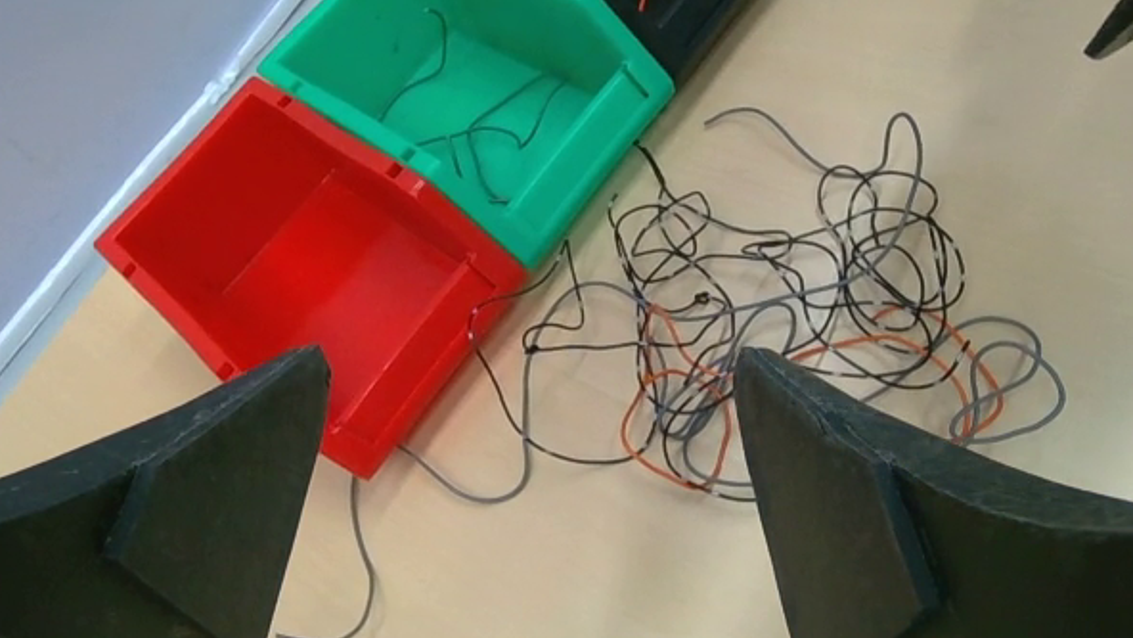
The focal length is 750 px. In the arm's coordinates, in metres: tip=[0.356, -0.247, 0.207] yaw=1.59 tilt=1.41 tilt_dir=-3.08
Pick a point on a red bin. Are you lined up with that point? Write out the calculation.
Red bin: at (314, 259)
Spot straight below the gripper: (688, 535)
Error right in the image ≈ -0.194 m
Error up in the image ≈ 0.160 m
Image right, in the arm's axes = (cos(yaw), sin(yaw)) = (cos(1.59), sin(1.59)) = (-0.019, 1.000)
Image up, in the arm's axes = (-sin(yaw), cos(yaw)) = (-1.000, -0.019)
Move = error right · image right + error up · image up = -0.194 · (-0.019, 1.000) + 0.160 · (-1.000, -0.019) = (-0.156, -0.197) m
Target = tip + move = (0.356, -0.247) + (-0.156, -0.197) = (0.200, -0.444) m
Length of the move = √((-0.156)² + (-0.197)²) = 0.251 m
Lined up (within 0.02 m)? 0.251 ≥ 0.02, so no
